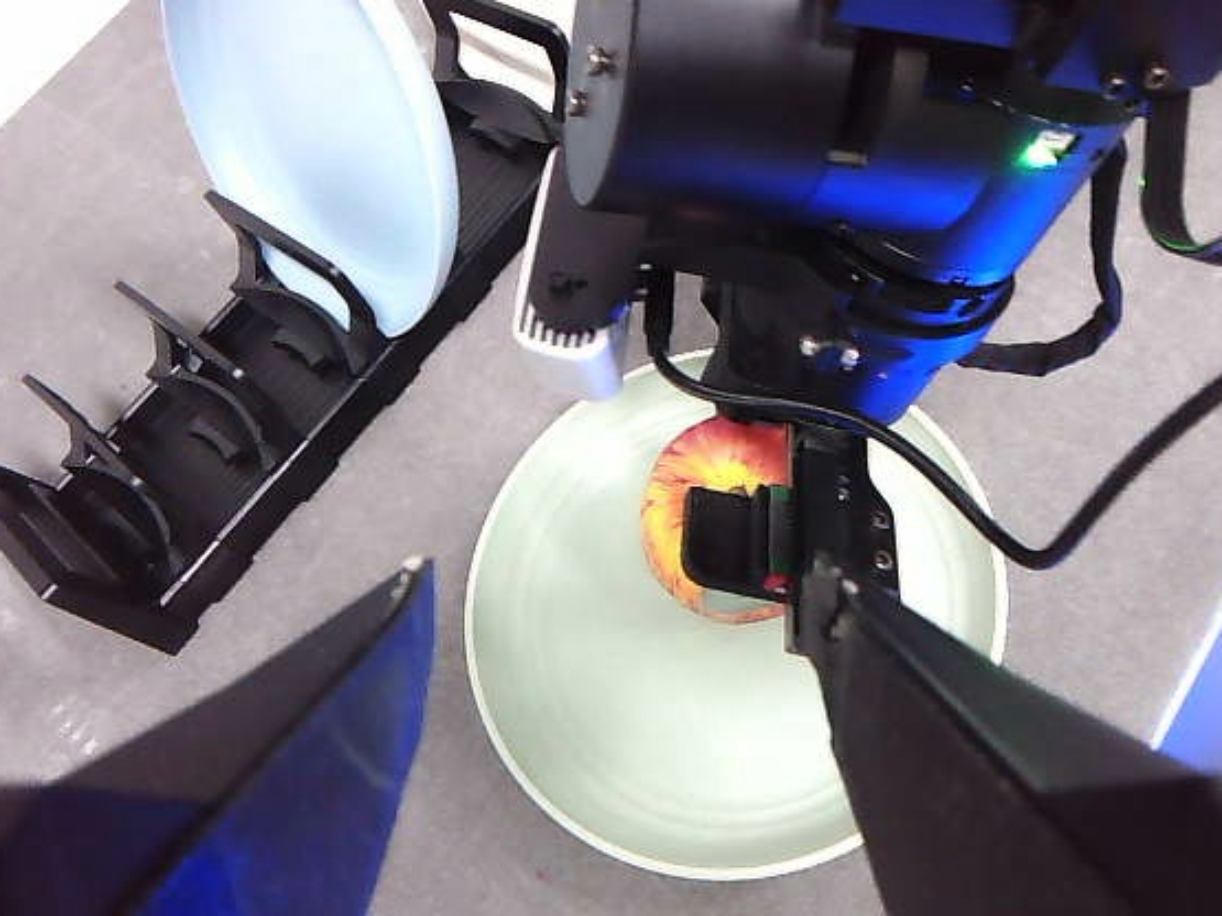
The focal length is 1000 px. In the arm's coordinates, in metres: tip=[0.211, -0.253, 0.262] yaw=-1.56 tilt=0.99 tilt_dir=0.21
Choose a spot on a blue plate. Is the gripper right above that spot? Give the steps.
Blue plate: at (309, 104)
Where the gripper would land: (847, 882)
Offset right in the image: about -0.193 m
Offset up in the image: about 0.323 m
Image right, in the arm's axes = (cos(yaw), sin(yaw)) = (cos(-1.56), sin(-1.56)) = (0.011, -1.000)
Image up, in the arm's axes = (-sin(yaw), cos(yaw)) = (1.000, 0.011)
Move = offset right * image right + offset up * image up = -0.193 * (0.011, -1.000) + 0.323 * (1.000, 0.011) = (0.321, 0.197) m
Target = tip + move = (0.211, -0.253) + (0.321, 0.197) = (0.532, -0.056) m
Length of the move = sqrt(0.321^2 + 0.197^2) = 0.377 m
Lined up (within 0.02 m)? 0.377 >= 0.02, so no
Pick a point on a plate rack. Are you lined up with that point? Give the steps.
Plate rack: at (190, 498)
Where the gripper would land: (847, 882)
Offset right in the image: about -0.284 m
Offset up in the image: about 0.176 m
Image right, in the arm's axes = (cos(yaw), sin(yaw)) = (cos(-1.56), sin(-1.56)) = (0.011, -1.000)
Image up, in the arm's axes = (-sin(yaw), cos(yaw)) = (1.000, 0.011)
Move = offset right * image right + offset up * image up = -0.284 * (0.011, -1.000) + 0.176 * (1.000, 0.011) = (0.173, 0.286) m
Target = tip + move = (0.211, -0.253) + (0.173, 0.286) = (0.384, 0.033) m
Length of the move = sqrt(0.173^2 + 0.286^2) = 0.334 m
Lined up (within 0.02 m)? 0.334 >= 0.02, so no
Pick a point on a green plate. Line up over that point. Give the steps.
Green plate: at (586, 743)
Where the gripper would land: (847, 882)
Offset right in the image: about -0.087 m
Offset up in the image: about 0.049 m
Image right, in the arm's axes = (cos(yaw), sin(yaw)) = (cos(-1.56), sin(-1.56)) = (0.011, -1.000)
Image up, in the arm's axes = (-sin(yaw), cos(yaw)) = (1.000, 0.011)
Move = offset right * image right + offset up * image up = -0.087 * (0.011, -1.000) + 0.049 * (1.000, 0.011) = (0.048, 0.088) m
Target = tip + move = (0.211, -0.253) + (0.048, 0.088) = (0.259, -0.165) m
Length of the move = sqrt(0.048^2 + 0.088^2) = 0.100 m
Lined up before the move (within 0.02 m)? 0.100 >= 0.02, so no
